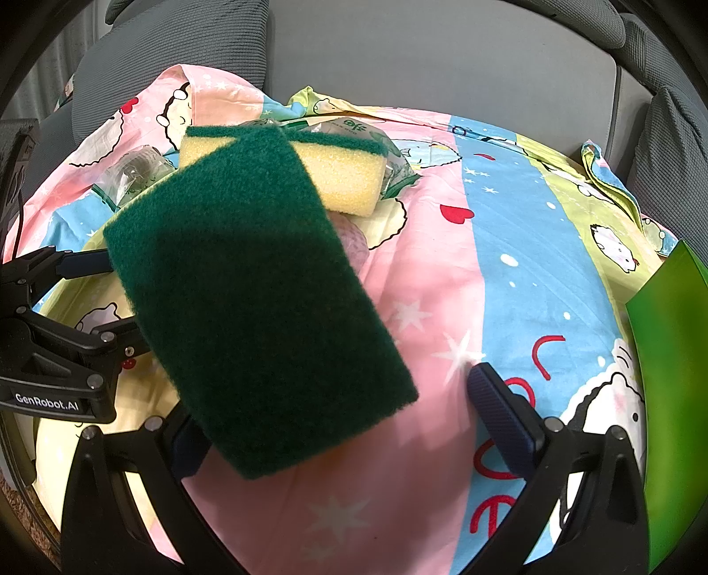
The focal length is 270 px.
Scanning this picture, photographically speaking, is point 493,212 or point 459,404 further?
point 493,212

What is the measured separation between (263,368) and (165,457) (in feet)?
0.14

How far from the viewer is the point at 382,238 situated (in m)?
0.16

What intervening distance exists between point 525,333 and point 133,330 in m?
0.19

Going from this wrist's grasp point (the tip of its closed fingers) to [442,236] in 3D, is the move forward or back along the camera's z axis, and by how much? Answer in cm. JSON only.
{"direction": "forward", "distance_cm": 3.6}

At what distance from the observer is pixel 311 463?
0.272 ft

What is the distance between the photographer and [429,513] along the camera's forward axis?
0.229 feet

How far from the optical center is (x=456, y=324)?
0.395 ft

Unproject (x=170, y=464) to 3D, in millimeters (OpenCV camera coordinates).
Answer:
(-49, 47, 48)

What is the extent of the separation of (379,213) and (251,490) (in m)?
0.17

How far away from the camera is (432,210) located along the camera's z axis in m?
0.19

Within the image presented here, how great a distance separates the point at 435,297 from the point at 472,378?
0.148ft

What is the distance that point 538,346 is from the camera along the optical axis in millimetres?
114

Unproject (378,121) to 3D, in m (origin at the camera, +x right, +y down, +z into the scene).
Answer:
(0.036, -0.261, 0.369)

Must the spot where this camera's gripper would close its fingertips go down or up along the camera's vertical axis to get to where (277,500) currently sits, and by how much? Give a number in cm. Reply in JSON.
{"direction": "down", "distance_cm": 4.0}

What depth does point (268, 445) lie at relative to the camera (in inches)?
2.39

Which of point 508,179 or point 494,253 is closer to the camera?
point 494,253

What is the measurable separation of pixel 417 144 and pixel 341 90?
26.5cm

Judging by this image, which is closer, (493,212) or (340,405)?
(340,405)

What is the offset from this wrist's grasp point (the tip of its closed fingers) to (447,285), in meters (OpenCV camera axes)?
(0.047, -0.038, 0.006)

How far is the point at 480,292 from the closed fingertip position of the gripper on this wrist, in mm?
74

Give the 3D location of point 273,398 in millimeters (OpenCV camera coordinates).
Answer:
(-20, 27, 60)

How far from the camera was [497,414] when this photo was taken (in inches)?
3.08

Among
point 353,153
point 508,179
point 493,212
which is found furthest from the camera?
point 508,179

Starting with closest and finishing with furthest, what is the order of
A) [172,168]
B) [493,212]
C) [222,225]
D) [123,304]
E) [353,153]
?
[222,225]
[353,153]
[123,304]
[493,212]
[172,168]

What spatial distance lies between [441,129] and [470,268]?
12.27 inches

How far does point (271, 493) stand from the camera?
0.07m
